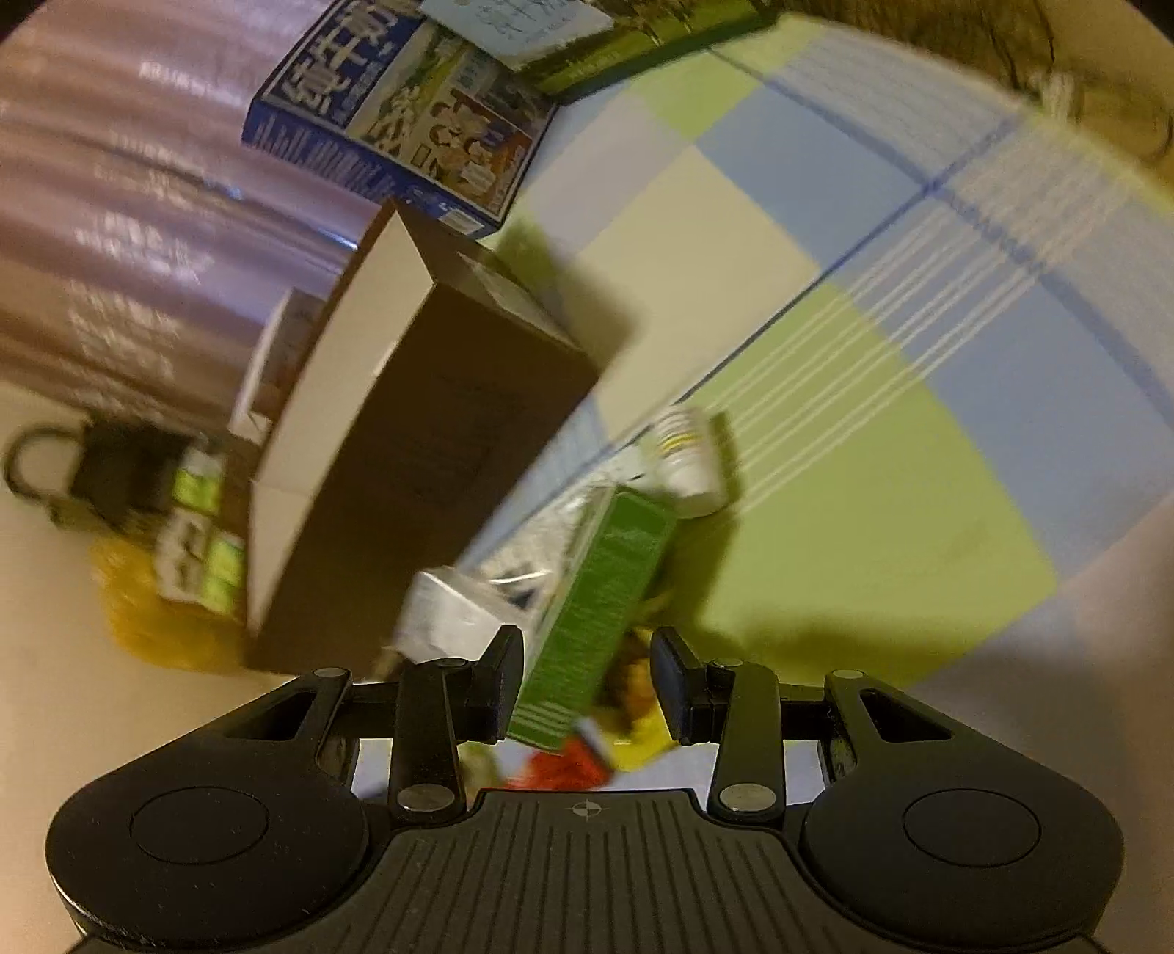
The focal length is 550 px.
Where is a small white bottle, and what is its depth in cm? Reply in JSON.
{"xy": [690, 475], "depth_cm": 23.2}
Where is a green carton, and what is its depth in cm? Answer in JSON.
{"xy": [625, 531], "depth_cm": 21.6}
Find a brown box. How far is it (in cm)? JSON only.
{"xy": [438, 379], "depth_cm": 27.8}
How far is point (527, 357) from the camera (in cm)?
29.3
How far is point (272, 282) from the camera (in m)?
1.340
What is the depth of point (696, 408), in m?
0.249
